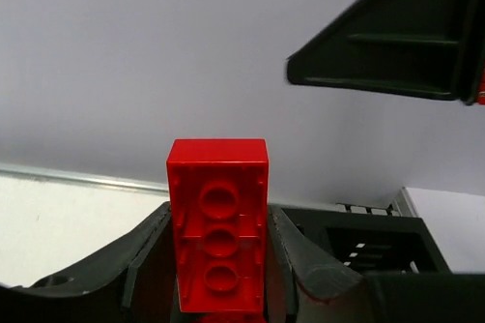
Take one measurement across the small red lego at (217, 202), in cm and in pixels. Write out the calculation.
True size ≈ 6.3 cm
Edges: (217, 139), (217, 310)
Apparent size = 310 - 139 = 171 px
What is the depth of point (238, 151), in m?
0.123
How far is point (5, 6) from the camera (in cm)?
33.6
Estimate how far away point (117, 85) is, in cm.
39.3
